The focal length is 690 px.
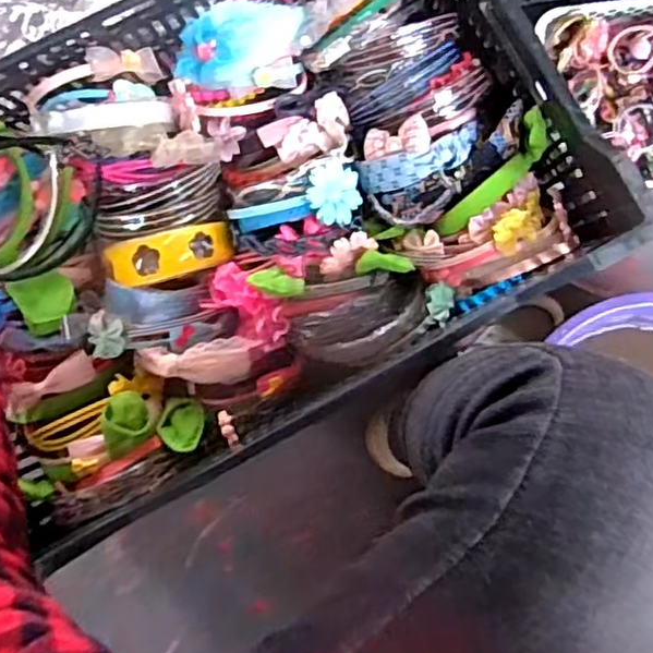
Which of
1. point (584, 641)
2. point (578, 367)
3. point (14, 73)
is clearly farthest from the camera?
point (14, 73)

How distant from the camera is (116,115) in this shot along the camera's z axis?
0.616 meters

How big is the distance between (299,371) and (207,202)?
0.184 m

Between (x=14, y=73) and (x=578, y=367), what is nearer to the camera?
(x=578, y=367)

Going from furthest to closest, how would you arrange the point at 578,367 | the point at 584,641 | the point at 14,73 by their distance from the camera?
the point at 14,73 → the point at 578,367 → the point at 584,641

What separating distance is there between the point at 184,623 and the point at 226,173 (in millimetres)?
486

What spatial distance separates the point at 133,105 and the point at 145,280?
0.541 feet

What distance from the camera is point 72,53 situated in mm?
585

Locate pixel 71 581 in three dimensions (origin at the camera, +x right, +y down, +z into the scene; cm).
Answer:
(-26.2, 24.9, 80.2)

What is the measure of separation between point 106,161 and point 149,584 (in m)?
0.456

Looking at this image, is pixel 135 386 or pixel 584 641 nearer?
pixel 584 641

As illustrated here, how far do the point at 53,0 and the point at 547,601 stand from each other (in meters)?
0.773

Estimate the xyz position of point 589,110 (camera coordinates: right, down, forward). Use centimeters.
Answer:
(26.6, -21.9, 64.9)

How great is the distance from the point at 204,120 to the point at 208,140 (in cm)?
1.9

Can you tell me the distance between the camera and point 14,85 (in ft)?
2.001

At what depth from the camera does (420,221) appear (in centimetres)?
62.8

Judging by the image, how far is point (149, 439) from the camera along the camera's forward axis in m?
0.645

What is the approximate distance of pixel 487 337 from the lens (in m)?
0.709

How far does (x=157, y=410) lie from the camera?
25.78 inches

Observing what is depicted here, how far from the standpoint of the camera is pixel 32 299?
0.628m

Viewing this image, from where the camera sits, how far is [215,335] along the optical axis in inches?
25.86

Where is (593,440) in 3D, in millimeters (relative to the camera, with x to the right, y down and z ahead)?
(113, 44, 301)
